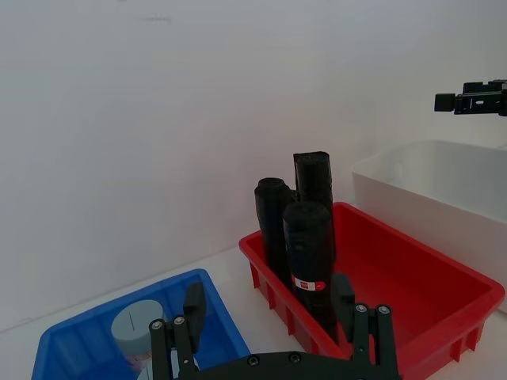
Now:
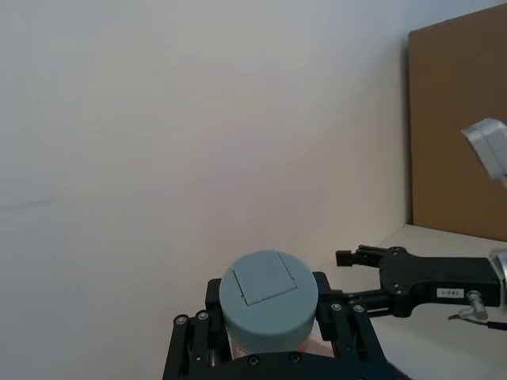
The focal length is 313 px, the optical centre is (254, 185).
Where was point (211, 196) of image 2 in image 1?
[310, 48]
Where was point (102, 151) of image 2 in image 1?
out of view
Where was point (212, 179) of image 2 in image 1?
[313, 29]
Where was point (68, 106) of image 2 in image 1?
out of view
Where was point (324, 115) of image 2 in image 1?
out of view
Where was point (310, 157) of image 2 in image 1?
[420, 29]
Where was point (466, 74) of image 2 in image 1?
out of view
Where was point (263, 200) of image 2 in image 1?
[361, 66]
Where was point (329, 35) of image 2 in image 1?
out of view
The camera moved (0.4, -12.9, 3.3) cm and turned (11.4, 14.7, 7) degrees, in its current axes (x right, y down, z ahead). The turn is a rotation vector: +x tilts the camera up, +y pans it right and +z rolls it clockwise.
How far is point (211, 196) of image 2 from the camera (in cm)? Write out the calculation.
Match in image 1: (310, 48)
Lens distortion: small
With the camera's turn undone = (310, 48) rotated by (-11.4, -14.7, -7) degrees = (216, 117)
Disparity in y = 117 - 196 = -79 px
Pixels from centre = 117 - 185 = -68 px
Depth = (focal length · move down - pixels from centre · move ahead) / disparity = (313 · (-12.9) - (-68) · 3.3) / (-79) = (-4037.7 - (-224.4)) / (-79) = -3813.3 / (-79) = 48.3 cm
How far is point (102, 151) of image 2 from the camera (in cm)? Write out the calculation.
Match in image 1: out of view, so can't triangulate
Depth ≈ 37.3 cm
